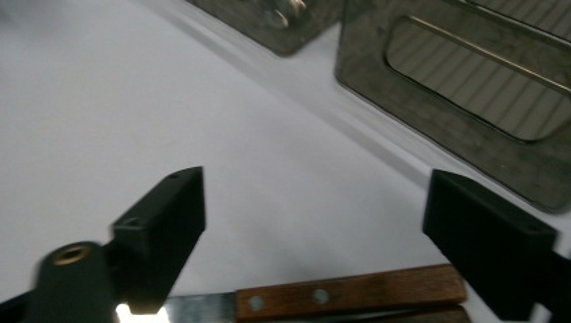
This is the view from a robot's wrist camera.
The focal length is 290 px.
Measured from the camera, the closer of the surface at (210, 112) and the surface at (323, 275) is the surface at (323, 275).
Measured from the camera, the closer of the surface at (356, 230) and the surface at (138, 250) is the surface at (138, 250).
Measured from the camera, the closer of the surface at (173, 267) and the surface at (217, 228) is the surface at (173, 267).
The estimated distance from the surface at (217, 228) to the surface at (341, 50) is 12.7cm.
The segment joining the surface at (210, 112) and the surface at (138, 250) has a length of 14.2cm.
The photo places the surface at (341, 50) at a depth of 17.9cm.
